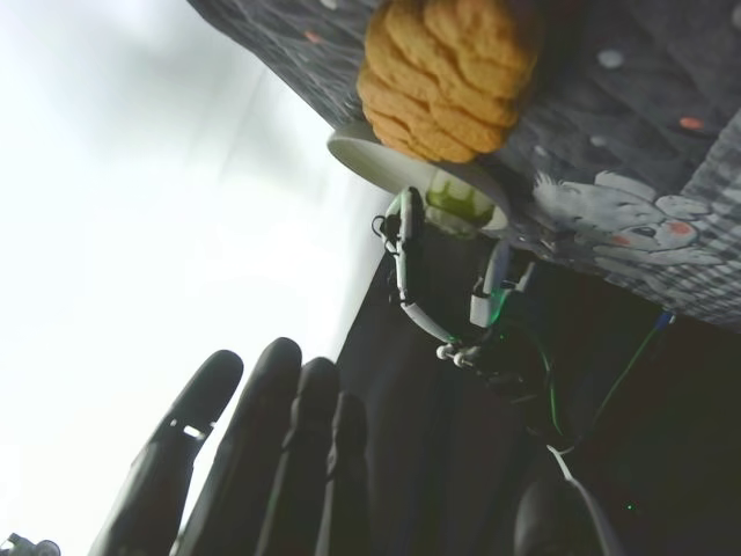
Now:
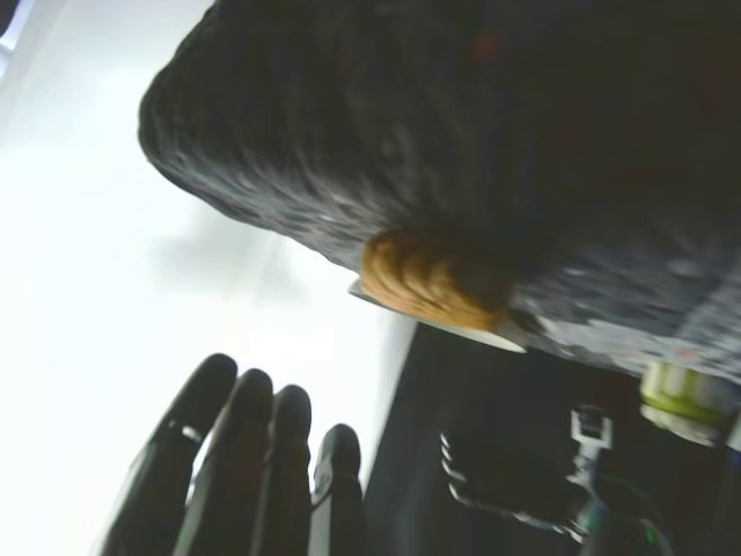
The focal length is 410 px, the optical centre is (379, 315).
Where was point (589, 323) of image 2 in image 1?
[595, 181]
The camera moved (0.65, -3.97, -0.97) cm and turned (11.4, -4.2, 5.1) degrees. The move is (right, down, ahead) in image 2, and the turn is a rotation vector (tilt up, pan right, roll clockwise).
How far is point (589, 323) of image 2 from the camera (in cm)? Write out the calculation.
In image 1: (595, 181)
Lens distortion: too large to triangulate
Depth ≈ 19.9 cm
